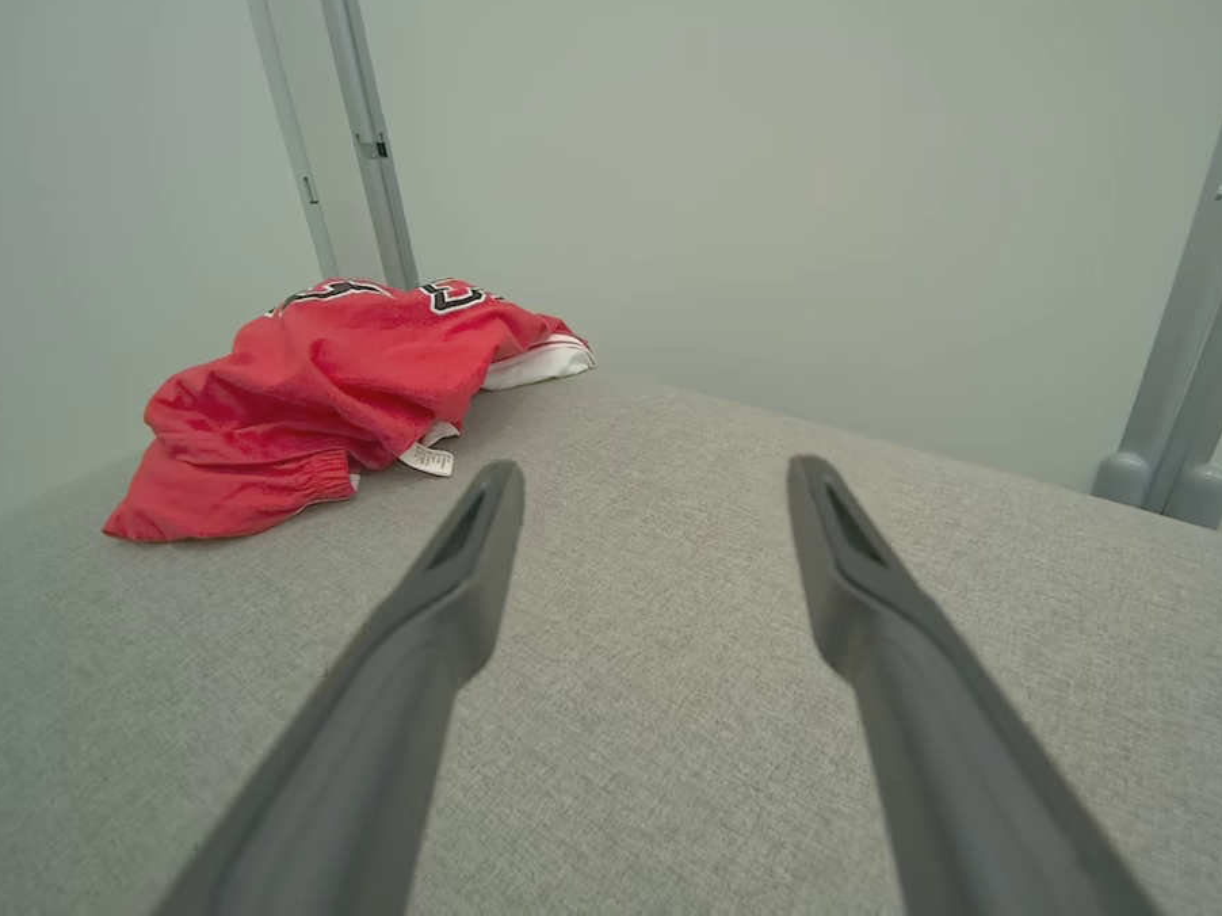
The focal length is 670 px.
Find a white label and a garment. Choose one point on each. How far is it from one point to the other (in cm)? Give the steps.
White label: pixel (423, 460), depth ≈ 37.2 cm
Garment: pixel (351, 376), depth ≈ 34.4 cm
Difference across the image ≈ 5.3 cm
Depth difference = 37.2 - 34.4 = 2.8 cm
Total distance = sqrt(difference across the image^2 + depth difference^2) = sqrt(5.3^2 + 2.8^2) = 6.0 cm
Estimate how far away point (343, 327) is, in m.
0.38
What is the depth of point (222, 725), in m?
0.24
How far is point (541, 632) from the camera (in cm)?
26.4
